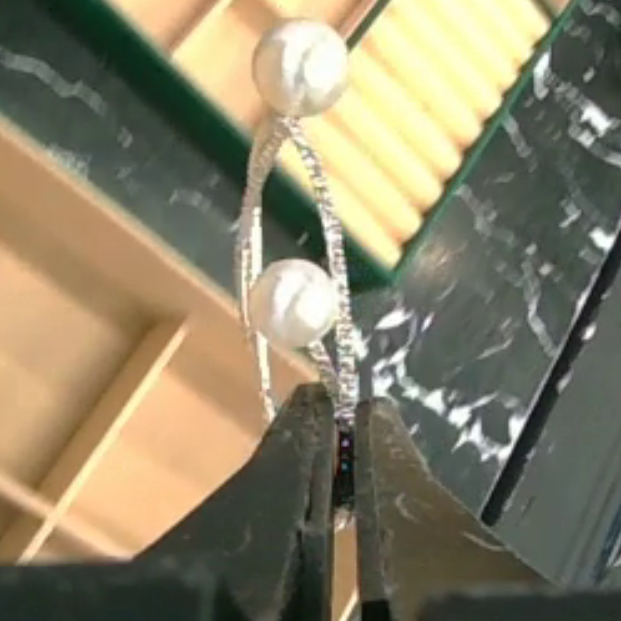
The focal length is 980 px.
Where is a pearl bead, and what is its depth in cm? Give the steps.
Location: (293, 305)
Edges: (263, 273), (326, 336)
Size in the image = sqrt((326 - 263)**2 + (336 - 273)**2) = 89 px
Real size ~ 1.2 cm
Distance = focal length * real size / size in the image = 980 * 1.2 / 89 = 13.2 cm
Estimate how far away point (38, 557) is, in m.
0.29
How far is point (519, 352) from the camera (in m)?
0.41
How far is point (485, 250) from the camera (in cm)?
40.8
